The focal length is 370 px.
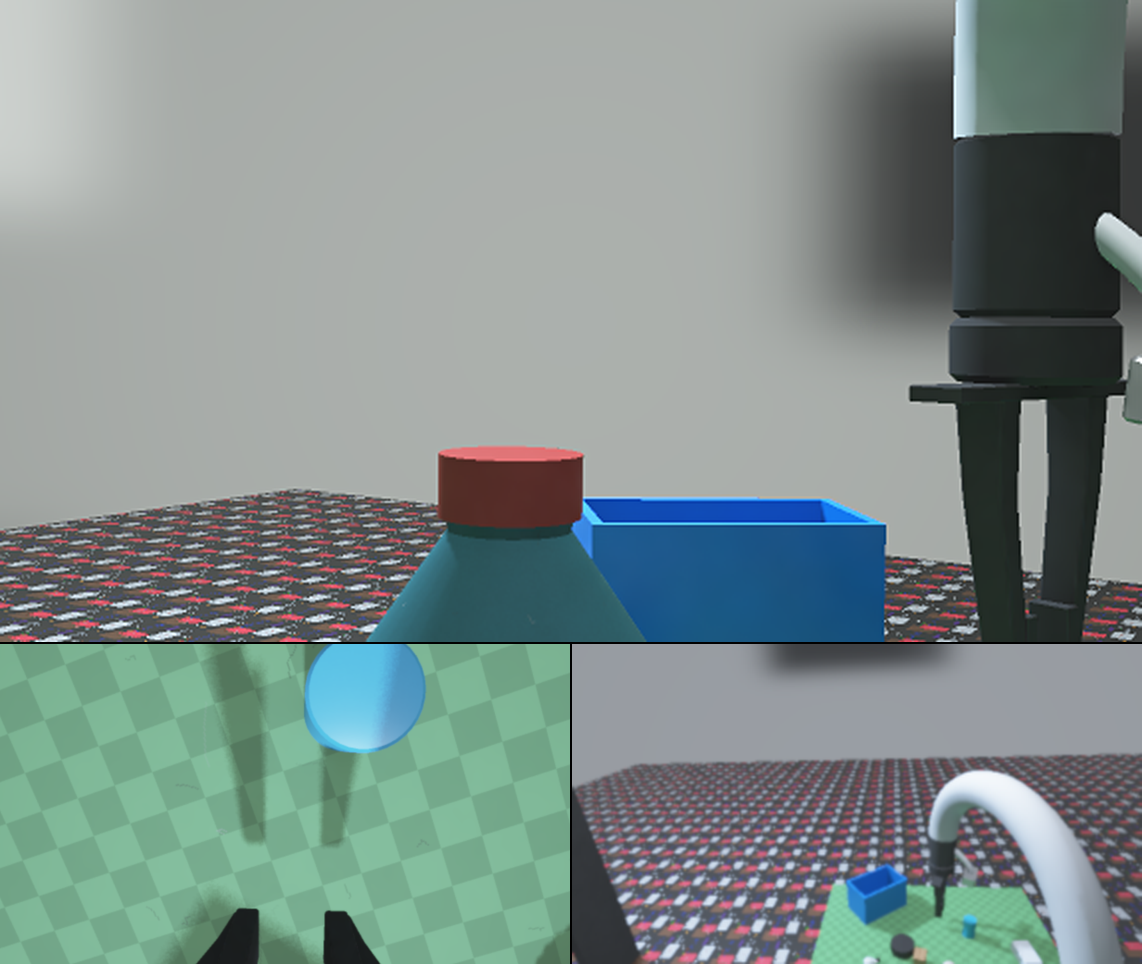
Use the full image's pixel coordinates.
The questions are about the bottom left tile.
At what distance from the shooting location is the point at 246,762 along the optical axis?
0.142 meters

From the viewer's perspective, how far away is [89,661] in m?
0.139

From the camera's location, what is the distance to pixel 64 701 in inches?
5.57

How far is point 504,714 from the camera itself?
13.5 centimetres

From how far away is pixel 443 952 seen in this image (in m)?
0.150

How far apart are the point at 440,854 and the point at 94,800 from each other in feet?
0.453

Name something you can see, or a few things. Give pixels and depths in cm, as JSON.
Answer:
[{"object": "cylinder", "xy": [364, 693], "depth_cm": 9.0}]

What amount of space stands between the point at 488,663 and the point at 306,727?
0.070 m

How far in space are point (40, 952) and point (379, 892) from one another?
14.5 cm

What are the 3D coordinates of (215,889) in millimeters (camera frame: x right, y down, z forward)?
(-28, 35, 150)

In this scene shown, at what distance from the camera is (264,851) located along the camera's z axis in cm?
14.7

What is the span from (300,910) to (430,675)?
10.3 centimetres

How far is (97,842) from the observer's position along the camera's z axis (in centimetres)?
14.9

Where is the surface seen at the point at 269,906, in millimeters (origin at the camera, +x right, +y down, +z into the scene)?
(-6, 42, 150)

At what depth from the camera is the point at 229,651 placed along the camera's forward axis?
0.136 m
